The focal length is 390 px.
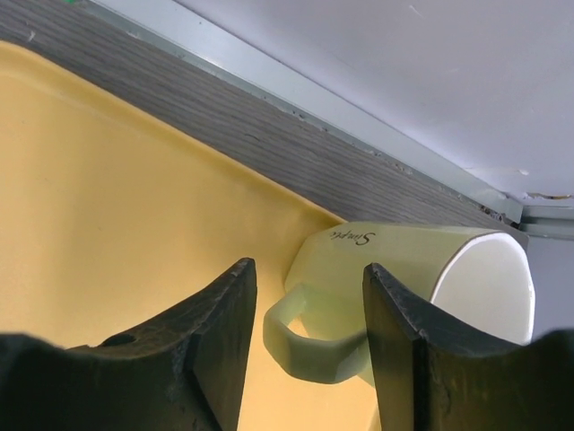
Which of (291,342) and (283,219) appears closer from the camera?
(291,342)

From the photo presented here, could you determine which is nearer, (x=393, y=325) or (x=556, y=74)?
(x=393, y=325)

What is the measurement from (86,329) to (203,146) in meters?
0.099

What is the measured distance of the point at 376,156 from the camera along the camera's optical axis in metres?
0.267

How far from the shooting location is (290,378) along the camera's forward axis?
24.0cm

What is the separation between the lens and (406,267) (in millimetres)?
153

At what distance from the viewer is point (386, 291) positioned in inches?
4.07

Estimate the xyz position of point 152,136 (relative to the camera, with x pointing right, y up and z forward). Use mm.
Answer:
(-62, 37, 186)

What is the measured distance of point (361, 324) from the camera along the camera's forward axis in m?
0.162

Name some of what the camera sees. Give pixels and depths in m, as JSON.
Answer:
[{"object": "yellow-orange tray", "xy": [76, 180], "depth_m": 0.173}, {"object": "pale yellow cup", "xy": [406, 260], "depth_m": 0.156}]

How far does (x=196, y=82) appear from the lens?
0.200 meters

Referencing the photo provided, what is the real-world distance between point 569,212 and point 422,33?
0.317m

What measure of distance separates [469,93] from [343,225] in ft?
0.345

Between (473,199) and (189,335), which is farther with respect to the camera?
(473,199)

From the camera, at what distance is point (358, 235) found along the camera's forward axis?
0.645 ft

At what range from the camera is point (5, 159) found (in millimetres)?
160

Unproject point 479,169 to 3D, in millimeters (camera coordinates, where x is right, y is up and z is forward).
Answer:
(173, 42, 336)

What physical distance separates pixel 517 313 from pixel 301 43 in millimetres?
177
